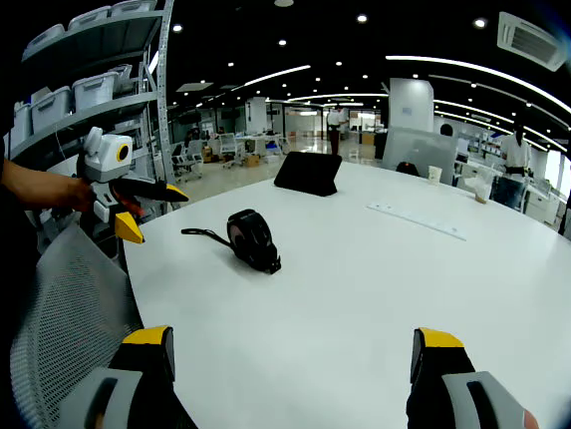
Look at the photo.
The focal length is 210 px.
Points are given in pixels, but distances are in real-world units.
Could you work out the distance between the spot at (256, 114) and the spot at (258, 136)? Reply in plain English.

I get 94.2 centimeters.

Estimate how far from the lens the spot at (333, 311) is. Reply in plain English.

Somewhere near 24.5 centimeters.

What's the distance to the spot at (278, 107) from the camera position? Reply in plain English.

496.7 centimeters from the camera.

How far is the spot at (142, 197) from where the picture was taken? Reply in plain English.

It's roughly 28.6 centimeters from the lens.

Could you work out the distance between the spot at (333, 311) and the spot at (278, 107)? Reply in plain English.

It comes to 554.5 centimeters.

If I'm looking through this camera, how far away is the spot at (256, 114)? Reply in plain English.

About 503.6 centimeters from the camera.

